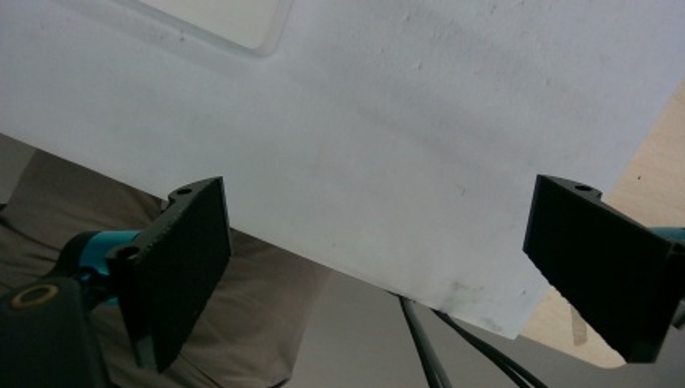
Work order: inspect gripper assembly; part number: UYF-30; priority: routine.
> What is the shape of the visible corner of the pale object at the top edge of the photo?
A rounded corner
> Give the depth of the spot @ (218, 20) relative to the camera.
21.8 cm
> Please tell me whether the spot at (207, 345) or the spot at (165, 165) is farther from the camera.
The spot at (207, 345)
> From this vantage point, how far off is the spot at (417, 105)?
25.3 cm
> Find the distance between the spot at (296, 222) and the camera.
27.6 cm
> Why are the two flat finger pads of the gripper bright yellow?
They are black, not yellow.
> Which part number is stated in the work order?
The part number stated in the work order is UYF-30.
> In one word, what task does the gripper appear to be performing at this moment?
Unclear
